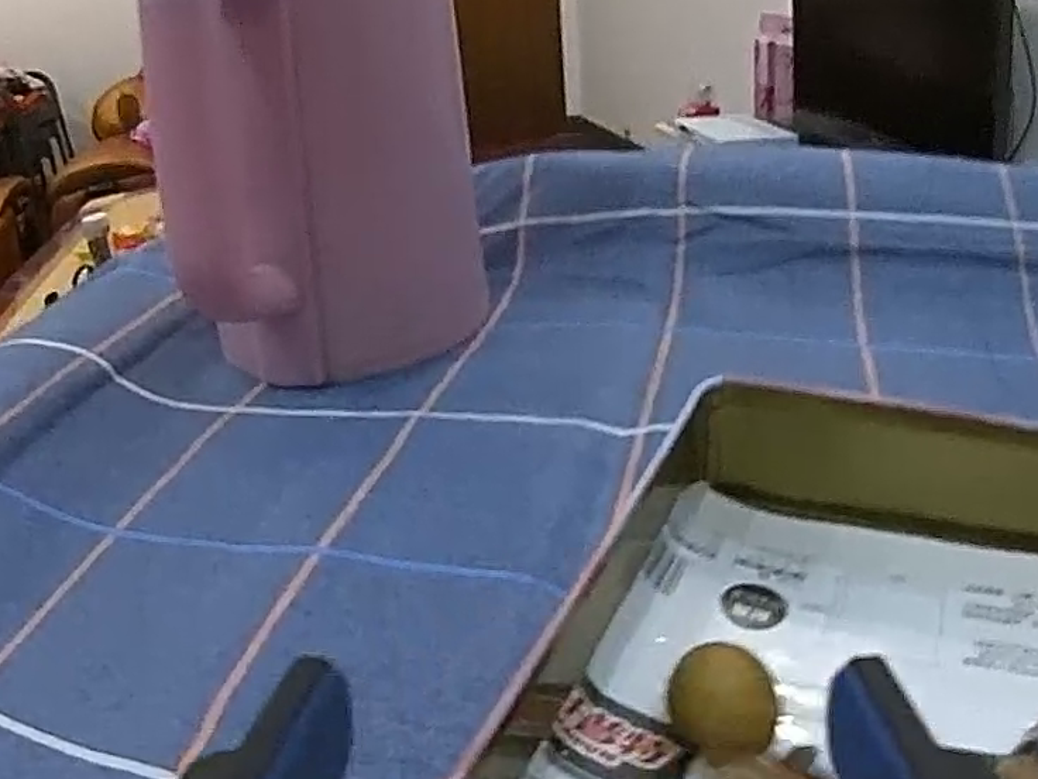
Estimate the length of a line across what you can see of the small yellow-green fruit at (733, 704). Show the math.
Actual size ~ 2.5 cm
Edge pixels: (666, 704), (777, 704)
Size in the image = 777 - 666 = 111 px
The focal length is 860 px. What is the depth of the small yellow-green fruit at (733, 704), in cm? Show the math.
Distance from the camera = focal length * actual size / size in the image = 860 * 2.5 / 111 = 19.4 cm
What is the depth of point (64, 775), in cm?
18.4
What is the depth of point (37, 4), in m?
3.088
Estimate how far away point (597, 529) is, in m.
0.268
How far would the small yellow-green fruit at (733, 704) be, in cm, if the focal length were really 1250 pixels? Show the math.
Distance from the camera = focal length * actual size / size in the image = 1250 * 2.5 / 111 = 28.2 cm
